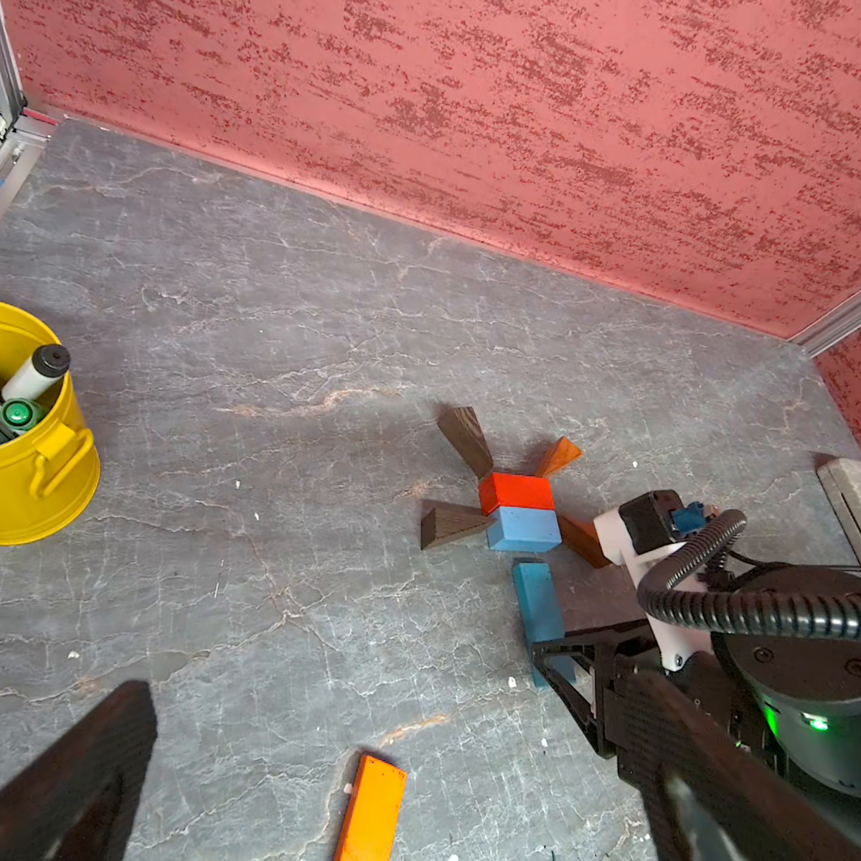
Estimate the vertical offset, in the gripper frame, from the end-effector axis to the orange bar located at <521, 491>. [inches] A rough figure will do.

6 down

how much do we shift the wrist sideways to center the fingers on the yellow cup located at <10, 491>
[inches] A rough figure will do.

8 to the left

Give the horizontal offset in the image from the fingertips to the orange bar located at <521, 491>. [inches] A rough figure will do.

5 to the right

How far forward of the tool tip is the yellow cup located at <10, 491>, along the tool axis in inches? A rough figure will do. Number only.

6

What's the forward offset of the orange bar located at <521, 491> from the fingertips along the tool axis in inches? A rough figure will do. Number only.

12

